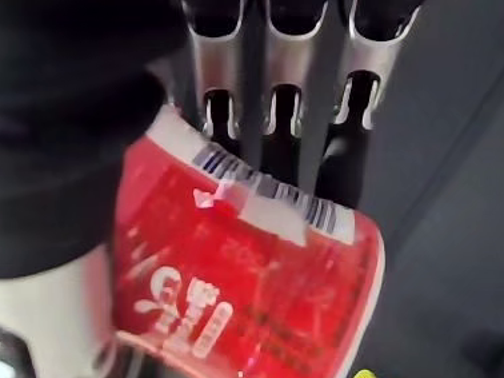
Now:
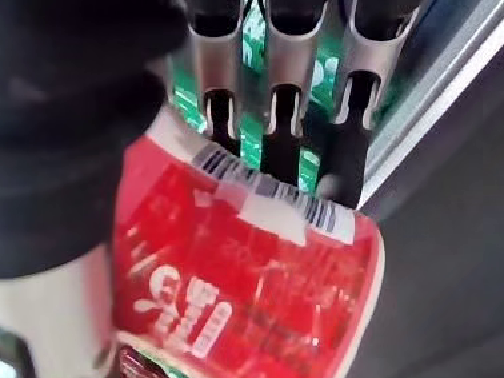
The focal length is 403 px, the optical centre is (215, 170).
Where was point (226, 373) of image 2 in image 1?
moved
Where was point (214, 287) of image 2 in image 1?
moved
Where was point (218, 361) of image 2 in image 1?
moved
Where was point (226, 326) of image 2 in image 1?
moved
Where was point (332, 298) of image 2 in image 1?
moved
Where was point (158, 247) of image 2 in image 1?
moved
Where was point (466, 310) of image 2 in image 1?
hidden
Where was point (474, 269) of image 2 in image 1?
hidden
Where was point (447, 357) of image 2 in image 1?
hidden
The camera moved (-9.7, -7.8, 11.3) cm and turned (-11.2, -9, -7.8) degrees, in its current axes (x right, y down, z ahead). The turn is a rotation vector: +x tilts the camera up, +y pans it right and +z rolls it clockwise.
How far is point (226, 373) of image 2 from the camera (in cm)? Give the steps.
In image 1: it moved, so can't triangulate
Estimated depth ≈ 8.7 cm
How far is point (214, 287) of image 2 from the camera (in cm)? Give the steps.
In image 1: it moved, so can't triangulate
Estimated depth ≈ 8.8 cm
